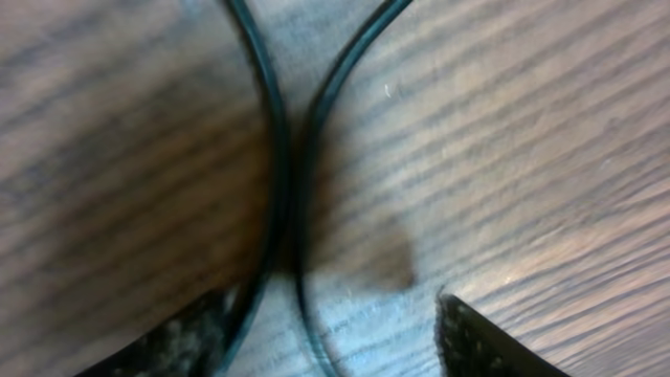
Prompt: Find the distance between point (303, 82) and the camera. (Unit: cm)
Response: 9 cm.

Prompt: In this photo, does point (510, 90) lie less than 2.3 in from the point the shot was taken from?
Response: No.

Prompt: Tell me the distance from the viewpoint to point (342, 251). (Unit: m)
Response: 0.10 m.

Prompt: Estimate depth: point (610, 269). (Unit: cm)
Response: 12 cm.

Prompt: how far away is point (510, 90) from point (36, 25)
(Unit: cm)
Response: 12 cm.

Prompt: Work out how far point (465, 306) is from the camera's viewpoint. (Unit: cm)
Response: 8 cm.

